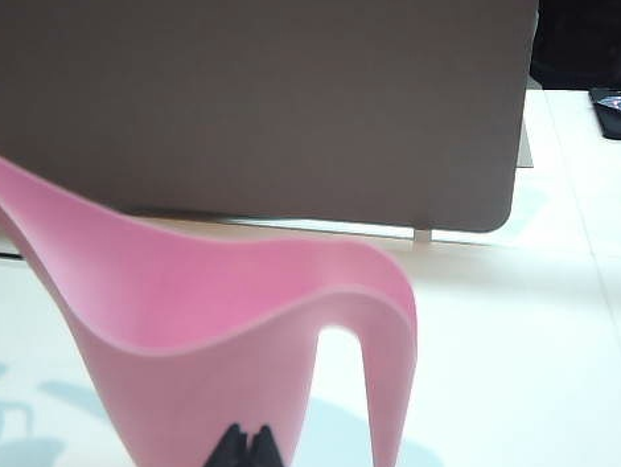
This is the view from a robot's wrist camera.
* **the surface at column 255, row 171 camera depth:** 765 mm
* **the surface at column 221, row 167 camera depth:** 775 mm
* **the surface at column 366, row 455 camera depth:** 479 mm
